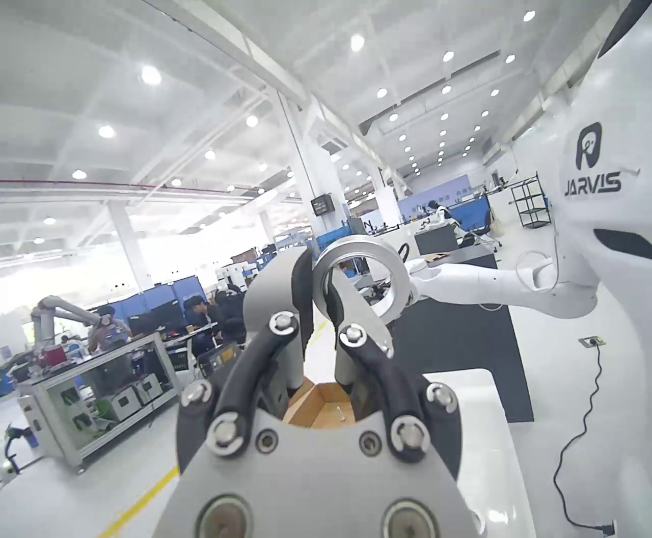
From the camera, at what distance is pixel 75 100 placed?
3.227 meters

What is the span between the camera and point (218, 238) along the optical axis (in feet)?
23.234

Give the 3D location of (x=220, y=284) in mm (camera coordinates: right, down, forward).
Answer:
(-1857, 224, 4604)

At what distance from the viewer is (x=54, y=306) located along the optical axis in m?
2.423

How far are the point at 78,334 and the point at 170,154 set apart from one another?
396.9 centimetres

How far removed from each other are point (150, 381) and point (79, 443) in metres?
0.815

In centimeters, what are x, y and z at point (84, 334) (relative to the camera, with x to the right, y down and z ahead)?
(-310.6, 82.7, 306.2)

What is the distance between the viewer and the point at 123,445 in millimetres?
2268

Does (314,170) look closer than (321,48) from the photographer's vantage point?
No

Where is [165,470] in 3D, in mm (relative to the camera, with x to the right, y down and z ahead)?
(-1166, 1509, 1741)

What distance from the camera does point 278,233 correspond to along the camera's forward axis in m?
7.321

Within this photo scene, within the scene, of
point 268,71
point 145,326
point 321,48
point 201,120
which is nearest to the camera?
point 145,326

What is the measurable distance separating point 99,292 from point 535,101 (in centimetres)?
1154.0

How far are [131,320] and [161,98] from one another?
352.7 cm

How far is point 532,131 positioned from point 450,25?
3.395 metres

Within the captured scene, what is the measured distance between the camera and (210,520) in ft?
0.152

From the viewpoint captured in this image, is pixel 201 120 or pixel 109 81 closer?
pixel 109 81

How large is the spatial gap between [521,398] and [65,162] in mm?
7087

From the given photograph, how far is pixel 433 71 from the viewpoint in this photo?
17.213ft

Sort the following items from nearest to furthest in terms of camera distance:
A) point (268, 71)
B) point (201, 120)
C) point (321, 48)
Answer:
point (268, 71), point (321, 48), point (201, 120)

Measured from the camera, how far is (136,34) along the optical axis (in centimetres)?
272.8

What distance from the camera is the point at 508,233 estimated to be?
5.008 m
